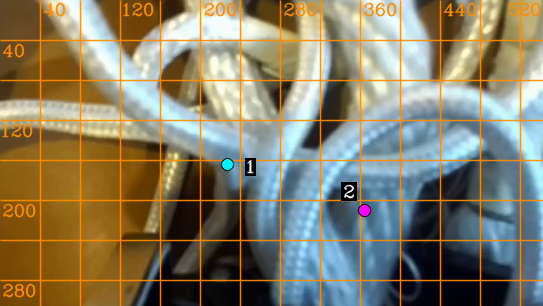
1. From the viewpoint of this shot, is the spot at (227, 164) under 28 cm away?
yes
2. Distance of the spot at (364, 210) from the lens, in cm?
12.7 cm
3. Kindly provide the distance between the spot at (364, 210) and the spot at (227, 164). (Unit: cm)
3.3 cm
